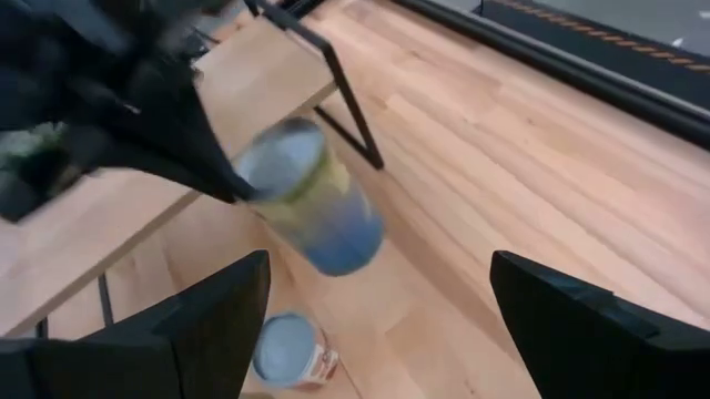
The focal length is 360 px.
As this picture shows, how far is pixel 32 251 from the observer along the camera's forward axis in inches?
13.90

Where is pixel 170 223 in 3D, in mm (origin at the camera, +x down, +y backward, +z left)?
(32, -527, 266)

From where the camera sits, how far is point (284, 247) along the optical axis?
1.427 ft

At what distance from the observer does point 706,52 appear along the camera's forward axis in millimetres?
1308

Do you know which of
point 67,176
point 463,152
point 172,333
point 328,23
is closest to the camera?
point 172,333

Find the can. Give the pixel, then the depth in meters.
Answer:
(313, 202), 0.215 meters

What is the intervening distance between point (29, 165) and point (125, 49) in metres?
0.083

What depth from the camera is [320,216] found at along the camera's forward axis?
0.730ft

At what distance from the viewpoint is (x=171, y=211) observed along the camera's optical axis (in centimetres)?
32.1

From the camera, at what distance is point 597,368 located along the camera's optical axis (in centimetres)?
6.8

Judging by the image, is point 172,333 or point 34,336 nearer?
point 172,333

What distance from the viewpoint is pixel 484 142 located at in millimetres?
416

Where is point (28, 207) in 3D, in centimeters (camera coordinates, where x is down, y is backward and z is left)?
(0.3, -19.0, 17.2)

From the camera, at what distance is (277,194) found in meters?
0.208

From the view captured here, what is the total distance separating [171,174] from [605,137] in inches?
15.86

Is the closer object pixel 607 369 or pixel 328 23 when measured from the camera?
pixel 607 369

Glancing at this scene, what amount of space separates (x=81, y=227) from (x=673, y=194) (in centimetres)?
55.1

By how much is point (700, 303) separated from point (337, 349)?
0.982ft
